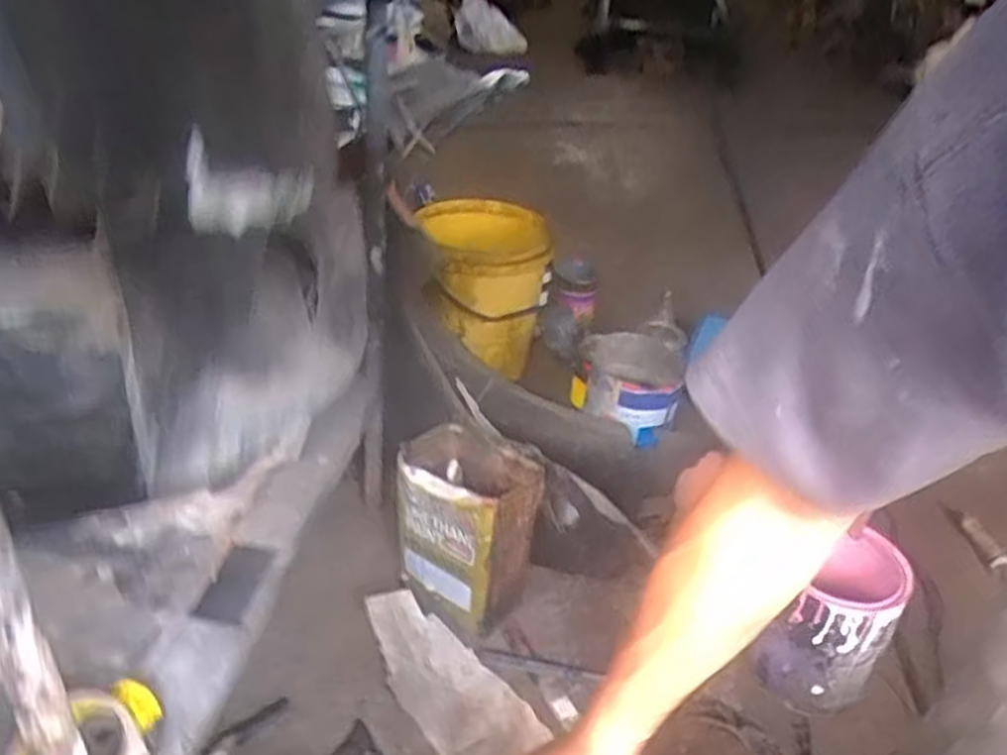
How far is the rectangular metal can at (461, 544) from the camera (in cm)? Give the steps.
Opposite edges: (469, 427), (469, 638)
Actual span ≈ 28.5 cm
Apparent span = 638 − 427 = 211 px
Focal length ≈ 770 px
Distance = focal length × actual span ÷ apparent span = 770 × 28.5 ÷ 211 = 104.0 cm
